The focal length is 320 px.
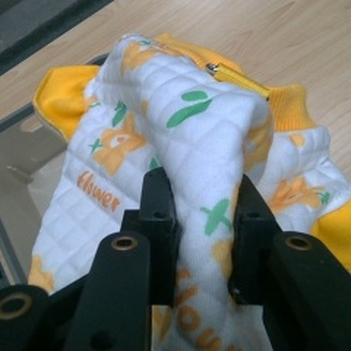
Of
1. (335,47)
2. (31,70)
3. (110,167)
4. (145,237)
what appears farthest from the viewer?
(31,70)

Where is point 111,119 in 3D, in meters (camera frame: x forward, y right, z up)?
(0.170, -0.034, 0.030)

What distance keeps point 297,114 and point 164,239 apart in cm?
11.9

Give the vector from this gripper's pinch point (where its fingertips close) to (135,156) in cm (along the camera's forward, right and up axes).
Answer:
(2.2, -2.2, 1.5)

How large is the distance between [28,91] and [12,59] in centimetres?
102.1

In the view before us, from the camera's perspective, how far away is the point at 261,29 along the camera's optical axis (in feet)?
1.36

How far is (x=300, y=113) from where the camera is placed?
0.17 meters

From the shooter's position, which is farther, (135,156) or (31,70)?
(31,70)

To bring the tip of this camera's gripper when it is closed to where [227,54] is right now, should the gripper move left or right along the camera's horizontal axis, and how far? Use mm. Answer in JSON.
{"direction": "right", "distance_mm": 61}

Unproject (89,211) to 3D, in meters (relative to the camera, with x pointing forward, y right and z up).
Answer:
(0.140, -0.038, -0.016)

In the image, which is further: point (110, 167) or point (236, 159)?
point (110, 167)

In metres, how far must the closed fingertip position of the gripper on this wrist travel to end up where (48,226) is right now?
0.07

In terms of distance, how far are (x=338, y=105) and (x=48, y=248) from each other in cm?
34.6

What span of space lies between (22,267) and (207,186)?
0.24 meters

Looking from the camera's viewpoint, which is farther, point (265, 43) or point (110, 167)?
point (265, 43)

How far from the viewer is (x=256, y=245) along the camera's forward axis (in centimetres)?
8.0

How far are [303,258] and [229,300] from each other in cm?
2.5

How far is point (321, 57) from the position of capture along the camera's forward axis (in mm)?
387

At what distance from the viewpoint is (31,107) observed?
31.2 centimetres

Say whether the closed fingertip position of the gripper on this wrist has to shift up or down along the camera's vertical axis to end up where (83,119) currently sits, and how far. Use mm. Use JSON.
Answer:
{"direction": "up", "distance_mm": 39}

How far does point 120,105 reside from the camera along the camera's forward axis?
16.9 centimetres

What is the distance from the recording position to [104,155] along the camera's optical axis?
152 millimetres

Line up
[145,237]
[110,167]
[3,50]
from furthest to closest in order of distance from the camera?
[3,50] > [110,167] > [145,237]

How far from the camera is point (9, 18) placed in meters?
1.30

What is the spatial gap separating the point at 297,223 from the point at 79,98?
0.14 m

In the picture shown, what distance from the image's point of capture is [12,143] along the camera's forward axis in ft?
1.09

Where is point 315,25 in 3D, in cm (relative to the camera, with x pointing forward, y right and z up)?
(40.5, 17.5, 18.9)
